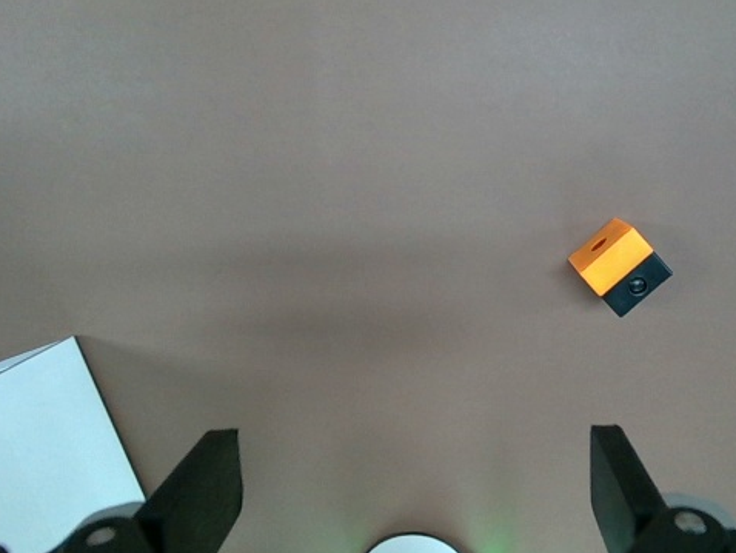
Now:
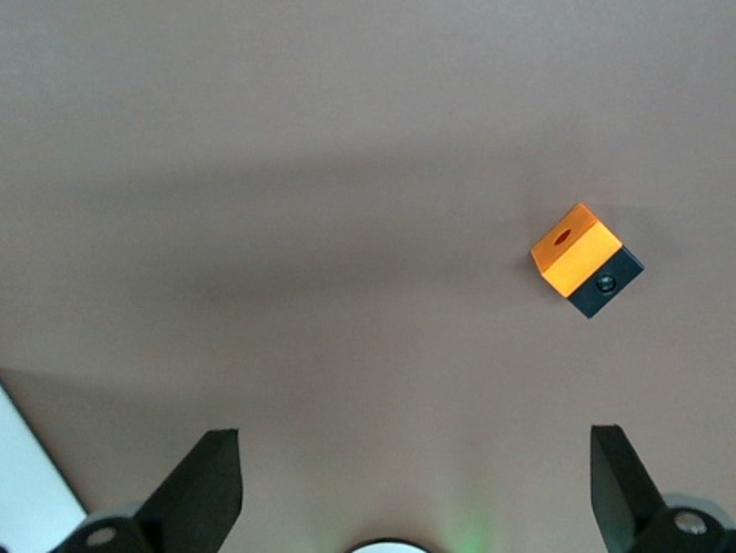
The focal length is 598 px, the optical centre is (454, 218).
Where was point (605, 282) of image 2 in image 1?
[637, 284]
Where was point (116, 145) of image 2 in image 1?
[212, 141]
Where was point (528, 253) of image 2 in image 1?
[566, 260]
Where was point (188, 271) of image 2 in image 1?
[260, 258]
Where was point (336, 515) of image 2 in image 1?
[369, 504]
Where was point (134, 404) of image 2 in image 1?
[195, 379]
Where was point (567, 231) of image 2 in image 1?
[603, 240]
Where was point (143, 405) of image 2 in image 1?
[204, 381]
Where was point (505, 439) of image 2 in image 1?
[534, 439]
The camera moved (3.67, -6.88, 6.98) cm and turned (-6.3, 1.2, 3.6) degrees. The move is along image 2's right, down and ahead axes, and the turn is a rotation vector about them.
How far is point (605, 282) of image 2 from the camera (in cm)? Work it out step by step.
Same point in image 1: (637, 284)
Lens distortion: small
Corrected for the turn = (637, 284) rotated by (6.3, -1.2, -3.6) degrees = (624, 207)
Disparity in y = 207 - 282 = -75 px
Pixels from centre = 207 - 218 = -11 px
Depth = (focal length * move down - pixels from centre * move ahead) / disparity = (598 * (-6.88) - (-11) * 6.98) / (-75) = (-4114.24 - (-76.78)) / (-75) = -4037.46 / (-75) = 53.8 cm
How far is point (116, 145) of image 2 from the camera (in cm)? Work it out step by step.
Same point in image 1: (212, 141)
Lens distortion: small
Corrected for the turn = (212, 141) rotated by (6.3, -1.2, -3.6) degrees = (186, 88)
Disparity in x = 186 - 116 = 70 px
Pixels from centre = 186 - 454 = -268 px
Depth = (focal length * move right - pixels from centre * move ahead) / disparity = (598 * 3.67 - (-268) * 6.98) / 70 = (2194.66 - (-1870.64)) / 70 = 4065.3 / 70 = 58.1 cm
